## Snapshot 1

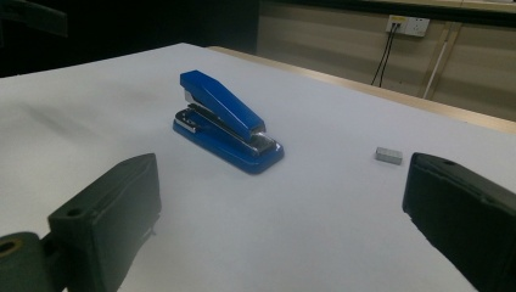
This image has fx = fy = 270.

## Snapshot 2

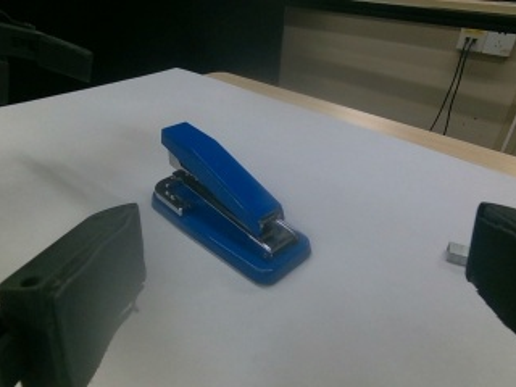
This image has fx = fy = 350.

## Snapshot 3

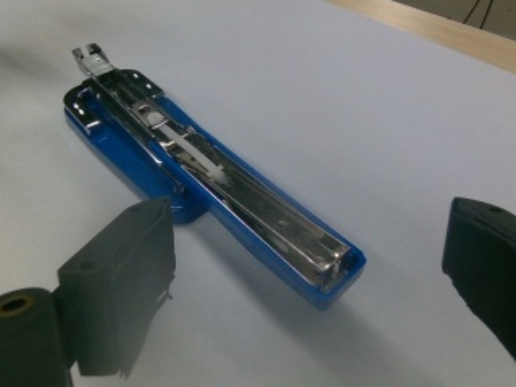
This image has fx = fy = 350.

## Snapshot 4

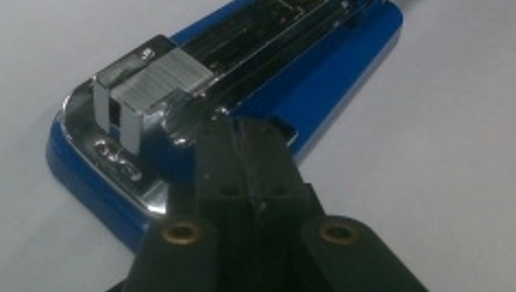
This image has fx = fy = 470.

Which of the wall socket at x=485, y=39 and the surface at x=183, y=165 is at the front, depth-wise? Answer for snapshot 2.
the surface at x=183, y=165

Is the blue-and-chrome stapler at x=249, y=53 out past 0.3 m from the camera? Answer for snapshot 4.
no

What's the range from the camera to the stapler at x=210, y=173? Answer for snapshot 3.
0.156 m

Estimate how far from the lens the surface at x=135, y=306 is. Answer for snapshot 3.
0.072 m

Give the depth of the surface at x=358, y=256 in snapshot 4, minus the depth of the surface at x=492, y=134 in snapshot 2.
-1.207 m

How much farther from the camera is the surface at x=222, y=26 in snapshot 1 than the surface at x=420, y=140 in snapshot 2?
0.723 m

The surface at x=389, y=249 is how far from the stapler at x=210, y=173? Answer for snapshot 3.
0.091 m

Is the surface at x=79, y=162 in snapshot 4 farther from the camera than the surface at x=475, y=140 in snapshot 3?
no

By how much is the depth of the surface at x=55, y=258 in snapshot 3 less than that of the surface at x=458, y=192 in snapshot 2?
0.133 m

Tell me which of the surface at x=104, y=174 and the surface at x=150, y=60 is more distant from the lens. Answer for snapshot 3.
the surface at x=150, y=60

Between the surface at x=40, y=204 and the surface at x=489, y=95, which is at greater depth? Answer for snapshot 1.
the surface at x=489, y=95

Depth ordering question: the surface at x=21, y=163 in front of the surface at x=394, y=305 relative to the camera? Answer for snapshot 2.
no

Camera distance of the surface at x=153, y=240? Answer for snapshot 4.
0.068 m

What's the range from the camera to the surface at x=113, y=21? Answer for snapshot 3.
0.333 m

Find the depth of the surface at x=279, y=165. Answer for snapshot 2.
0.343 m

